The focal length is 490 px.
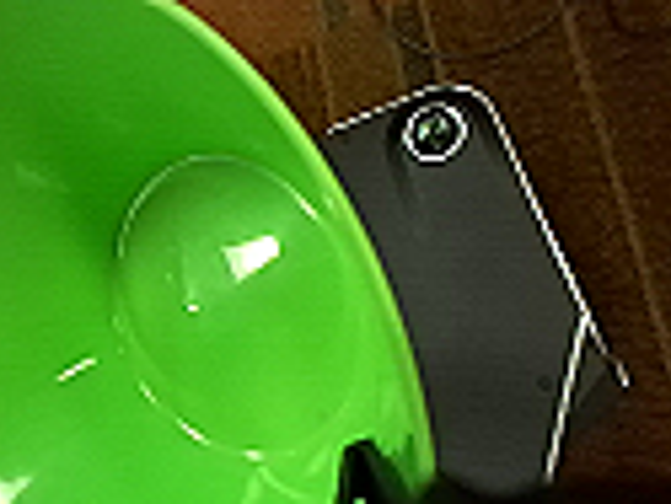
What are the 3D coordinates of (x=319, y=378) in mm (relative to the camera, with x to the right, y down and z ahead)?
(-5, 41, 158)

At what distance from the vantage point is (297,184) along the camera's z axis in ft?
0.502

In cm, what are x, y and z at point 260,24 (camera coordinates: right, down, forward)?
(-13.6, -41.4, 87.0)

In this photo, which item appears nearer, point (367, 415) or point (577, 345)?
point (367, 415)

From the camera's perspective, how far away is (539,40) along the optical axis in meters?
0.712

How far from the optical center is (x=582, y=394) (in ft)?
1.415

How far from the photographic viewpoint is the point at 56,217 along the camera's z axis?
6.70 inches

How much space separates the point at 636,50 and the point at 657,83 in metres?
0.053

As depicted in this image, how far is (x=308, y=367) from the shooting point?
15.9 cm

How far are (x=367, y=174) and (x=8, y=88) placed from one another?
353 millimetres

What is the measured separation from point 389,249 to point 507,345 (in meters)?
0.136

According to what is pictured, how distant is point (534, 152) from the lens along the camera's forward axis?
0.697 meters

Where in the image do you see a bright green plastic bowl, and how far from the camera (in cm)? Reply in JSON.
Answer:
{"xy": [110, 270], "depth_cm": 18.2}

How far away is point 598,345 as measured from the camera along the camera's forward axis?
43.5cm

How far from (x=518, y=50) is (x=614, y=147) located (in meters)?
0.193

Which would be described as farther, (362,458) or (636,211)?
(636,211)

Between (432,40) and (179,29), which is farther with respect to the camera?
(432,40)

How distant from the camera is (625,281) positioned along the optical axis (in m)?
0.649
